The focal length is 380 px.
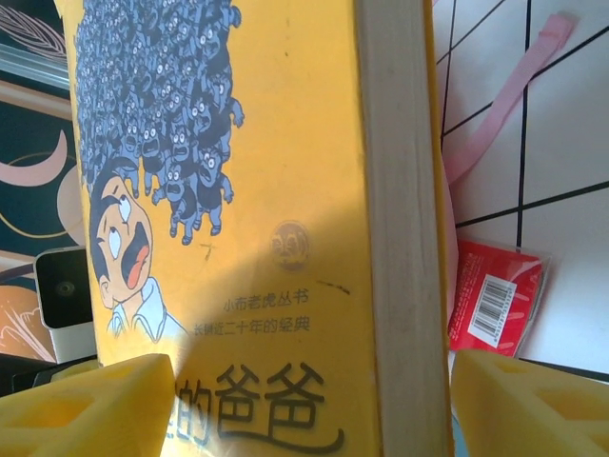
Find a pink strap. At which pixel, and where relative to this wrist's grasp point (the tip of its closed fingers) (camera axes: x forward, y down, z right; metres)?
[495,124], offset (0.205, -0.121, 0.151)

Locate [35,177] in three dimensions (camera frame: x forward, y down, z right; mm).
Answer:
(777, -115, -561)

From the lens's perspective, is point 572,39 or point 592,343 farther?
point 572,39

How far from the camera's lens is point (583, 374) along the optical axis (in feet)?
0.623

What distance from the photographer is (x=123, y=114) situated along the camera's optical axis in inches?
4.60

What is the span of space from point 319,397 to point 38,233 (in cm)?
88.9

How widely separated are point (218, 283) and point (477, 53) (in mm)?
360

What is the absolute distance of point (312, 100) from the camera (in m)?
0.066

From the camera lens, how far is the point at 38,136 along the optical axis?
0.790 meters

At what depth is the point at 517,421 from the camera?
0.066 metres

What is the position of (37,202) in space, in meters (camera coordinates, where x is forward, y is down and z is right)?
(0.772, -0.063, -0.553)

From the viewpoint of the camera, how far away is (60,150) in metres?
0.799

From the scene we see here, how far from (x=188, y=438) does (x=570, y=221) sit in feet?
0.751

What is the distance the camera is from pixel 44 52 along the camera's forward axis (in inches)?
29.45

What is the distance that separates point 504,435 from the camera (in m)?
0.070

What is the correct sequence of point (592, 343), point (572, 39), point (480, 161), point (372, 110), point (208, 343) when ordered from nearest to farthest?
1. point (372, 110)
2. point (208, 343)
3. point (592, 343)
4. point (572, 39)
5. point (480, 161)

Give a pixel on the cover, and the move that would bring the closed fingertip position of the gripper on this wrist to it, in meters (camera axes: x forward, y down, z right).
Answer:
[238,190], offset (-0.013, -0.043, -0.016)

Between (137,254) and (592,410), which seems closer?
(592,410)

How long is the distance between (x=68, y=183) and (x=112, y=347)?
81.2cm

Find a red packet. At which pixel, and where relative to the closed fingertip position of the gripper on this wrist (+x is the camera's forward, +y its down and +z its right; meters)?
[495,305], offset (0.147, 0.012, 0.121)
